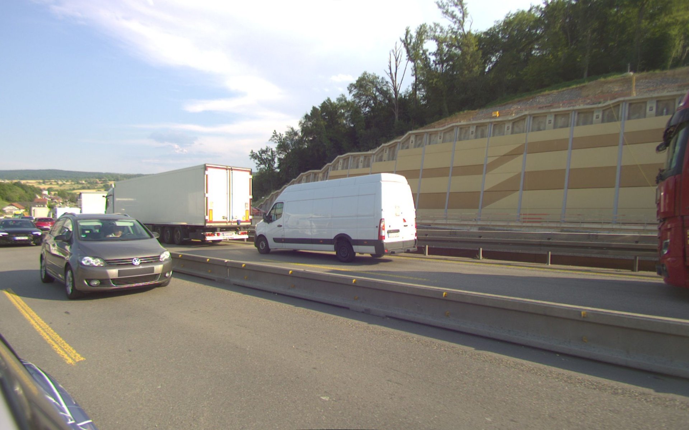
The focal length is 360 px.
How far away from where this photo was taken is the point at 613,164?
41000 mm

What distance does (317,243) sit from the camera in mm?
12167

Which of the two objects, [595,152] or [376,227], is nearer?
[376,227]

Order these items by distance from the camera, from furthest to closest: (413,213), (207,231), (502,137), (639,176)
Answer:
(502,137)
(639,176)
(207,231)
(413,213)

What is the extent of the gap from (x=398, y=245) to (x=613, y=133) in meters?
43.9

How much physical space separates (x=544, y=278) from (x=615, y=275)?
5.89ft

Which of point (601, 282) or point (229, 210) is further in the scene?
point (229, 210)

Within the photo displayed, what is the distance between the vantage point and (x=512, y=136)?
48214mm

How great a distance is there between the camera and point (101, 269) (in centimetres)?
694

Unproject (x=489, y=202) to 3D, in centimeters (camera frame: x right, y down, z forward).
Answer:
(2059, -152, 4901)

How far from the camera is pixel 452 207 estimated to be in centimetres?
5213

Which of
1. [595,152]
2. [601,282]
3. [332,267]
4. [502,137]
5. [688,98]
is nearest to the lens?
[688,98]

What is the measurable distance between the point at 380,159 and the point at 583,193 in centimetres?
3074

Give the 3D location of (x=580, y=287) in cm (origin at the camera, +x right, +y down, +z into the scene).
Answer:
(486, 144, 722)

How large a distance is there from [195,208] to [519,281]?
1472cm

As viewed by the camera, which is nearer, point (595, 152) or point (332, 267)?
point (332, 267)

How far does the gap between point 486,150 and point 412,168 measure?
11.6 meters

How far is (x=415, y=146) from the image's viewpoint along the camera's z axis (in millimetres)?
58786

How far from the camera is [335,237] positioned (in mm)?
11641

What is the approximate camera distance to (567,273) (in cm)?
905

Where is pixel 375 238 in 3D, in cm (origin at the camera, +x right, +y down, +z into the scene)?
(106, 71, 1054)

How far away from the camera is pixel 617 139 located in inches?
1620

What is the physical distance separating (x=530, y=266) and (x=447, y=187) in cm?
4436
